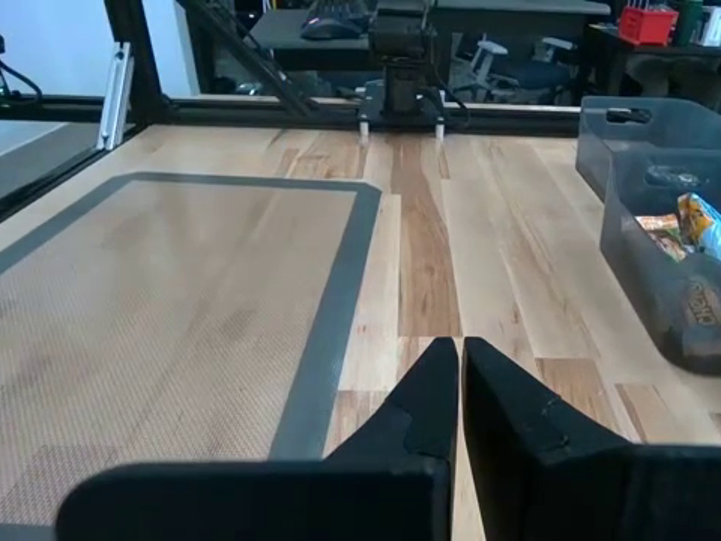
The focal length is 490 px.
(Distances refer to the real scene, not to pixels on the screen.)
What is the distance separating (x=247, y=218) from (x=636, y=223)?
1.120 ft

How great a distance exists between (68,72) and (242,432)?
372.6cm

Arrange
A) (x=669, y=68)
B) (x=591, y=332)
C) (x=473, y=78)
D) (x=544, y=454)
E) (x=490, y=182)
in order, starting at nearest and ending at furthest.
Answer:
(x=544, y=454) < (x=591, y=332) < (x=490, y=182) < (x=669, y=68) < (x=473, y=78)

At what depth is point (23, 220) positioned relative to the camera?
0.485m

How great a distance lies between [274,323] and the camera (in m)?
0.342

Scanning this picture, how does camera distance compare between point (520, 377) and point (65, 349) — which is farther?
point (65, 349)

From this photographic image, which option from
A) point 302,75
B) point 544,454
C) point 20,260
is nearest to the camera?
point 544,454

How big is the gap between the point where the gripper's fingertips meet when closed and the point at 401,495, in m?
0.075

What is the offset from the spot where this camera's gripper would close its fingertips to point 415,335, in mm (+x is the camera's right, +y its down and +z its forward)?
(16, 25, 219)

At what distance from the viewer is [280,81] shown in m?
0.716

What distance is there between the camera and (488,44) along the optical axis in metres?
3.332

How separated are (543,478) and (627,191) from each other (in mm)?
429

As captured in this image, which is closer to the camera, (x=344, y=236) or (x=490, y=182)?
(x=344, y=236)

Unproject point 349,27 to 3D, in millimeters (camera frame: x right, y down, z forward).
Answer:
(-23, -547, 1108)

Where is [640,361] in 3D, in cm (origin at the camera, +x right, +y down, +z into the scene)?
(18.0, 5.9, 29.7)

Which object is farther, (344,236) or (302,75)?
(302,75)

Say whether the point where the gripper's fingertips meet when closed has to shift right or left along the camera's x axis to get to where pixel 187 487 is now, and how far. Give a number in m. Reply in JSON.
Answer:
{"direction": "left", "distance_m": 0.034}

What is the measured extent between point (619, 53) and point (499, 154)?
226.4 centimetres

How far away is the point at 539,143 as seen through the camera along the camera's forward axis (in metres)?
0.670

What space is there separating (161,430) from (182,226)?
0.810 ft

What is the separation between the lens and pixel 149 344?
12.90 inches

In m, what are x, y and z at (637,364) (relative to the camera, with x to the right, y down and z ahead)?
(0.177, 0.060, 0.294)

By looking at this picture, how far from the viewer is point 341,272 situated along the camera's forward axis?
0.396m

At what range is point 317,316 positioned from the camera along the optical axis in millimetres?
348

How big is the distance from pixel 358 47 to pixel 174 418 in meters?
0.964

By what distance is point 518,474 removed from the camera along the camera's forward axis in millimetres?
62

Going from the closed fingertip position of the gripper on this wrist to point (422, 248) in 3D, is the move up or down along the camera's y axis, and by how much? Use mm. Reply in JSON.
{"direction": "up", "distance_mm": 38}
